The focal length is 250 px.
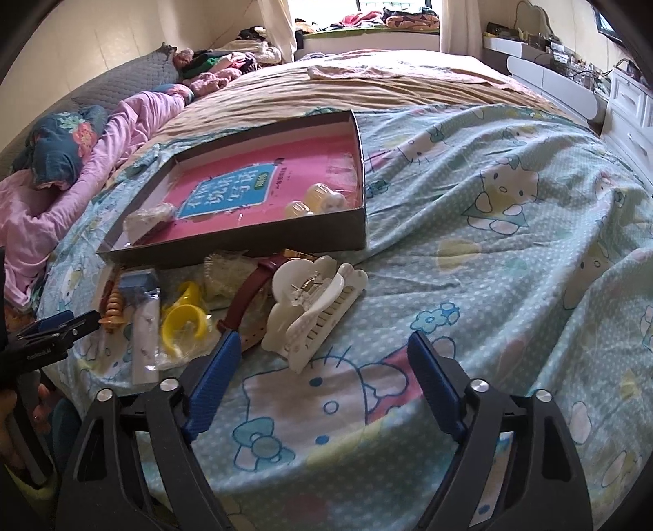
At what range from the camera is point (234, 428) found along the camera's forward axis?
4.52 inches

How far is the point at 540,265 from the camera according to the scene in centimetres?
13.4

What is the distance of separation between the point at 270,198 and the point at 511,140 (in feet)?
1.090

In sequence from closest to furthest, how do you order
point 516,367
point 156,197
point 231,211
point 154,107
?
point 516,367, point 231,211, point 156,197, point 154,107

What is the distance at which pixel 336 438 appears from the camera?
10.4 cm

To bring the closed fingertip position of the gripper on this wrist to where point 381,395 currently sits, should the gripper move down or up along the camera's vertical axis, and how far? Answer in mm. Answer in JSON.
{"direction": "down", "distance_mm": 28}

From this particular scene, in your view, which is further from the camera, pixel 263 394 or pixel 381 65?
pixel 381 65

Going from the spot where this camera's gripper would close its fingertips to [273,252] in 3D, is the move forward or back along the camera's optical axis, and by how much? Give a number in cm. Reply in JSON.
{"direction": "forward", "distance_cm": 5.2}

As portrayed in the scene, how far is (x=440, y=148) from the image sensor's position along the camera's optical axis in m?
0.244

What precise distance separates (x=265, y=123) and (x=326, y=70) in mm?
428

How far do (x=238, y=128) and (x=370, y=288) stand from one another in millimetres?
459

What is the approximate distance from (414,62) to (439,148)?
842 millimetres

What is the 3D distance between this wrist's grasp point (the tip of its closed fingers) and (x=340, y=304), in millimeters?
22

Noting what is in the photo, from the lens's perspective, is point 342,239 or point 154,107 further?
point 154,107

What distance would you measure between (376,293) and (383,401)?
0.068 meters

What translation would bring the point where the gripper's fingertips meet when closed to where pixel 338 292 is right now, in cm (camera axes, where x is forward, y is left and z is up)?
(-0.4, -0.6, 2.5)

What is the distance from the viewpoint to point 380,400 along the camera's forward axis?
0.113m

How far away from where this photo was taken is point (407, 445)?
0.085 metres

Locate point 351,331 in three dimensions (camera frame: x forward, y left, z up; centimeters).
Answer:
(14.3, -1.6, -3.7)

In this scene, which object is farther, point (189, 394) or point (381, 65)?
point (381, 65)

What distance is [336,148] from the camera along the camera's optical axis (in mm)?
288

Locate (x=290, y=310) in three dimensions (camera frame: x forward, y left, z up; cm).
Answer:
(12.8, 1.7, -2.2)

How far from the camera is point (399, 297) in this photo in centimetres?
15.2

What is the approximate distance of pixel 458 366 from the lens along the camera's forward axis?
79 mm

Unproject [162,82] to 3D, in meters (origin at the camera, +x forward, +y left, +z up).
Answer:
(1.204, 1.243, 1.431)

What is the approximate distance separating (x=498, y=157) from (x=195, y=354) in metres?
0.341

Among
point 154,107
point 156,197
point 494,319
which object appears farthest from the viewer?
point 154,107
